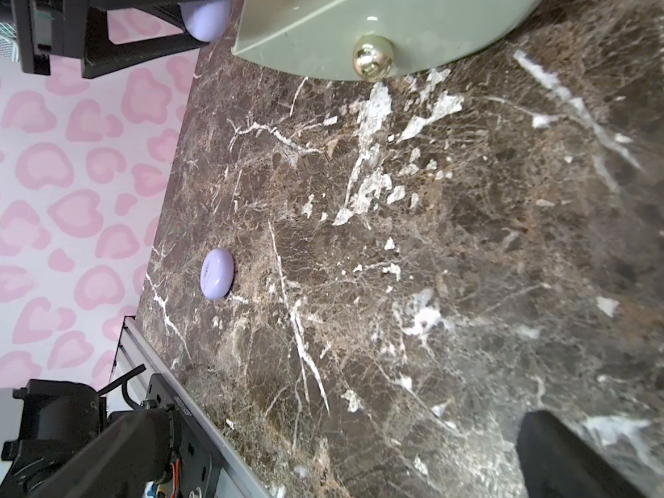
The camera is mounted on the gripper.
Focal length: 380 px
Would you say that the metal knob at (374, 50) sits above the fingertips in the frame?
Yes.
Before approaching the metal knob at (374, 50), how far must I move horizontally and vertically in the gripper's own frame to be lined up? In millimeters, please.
Right 22 millimeters and up 72 millimeters.
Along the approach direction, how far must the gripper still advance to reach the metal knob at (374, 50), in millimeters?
154 millimeters.
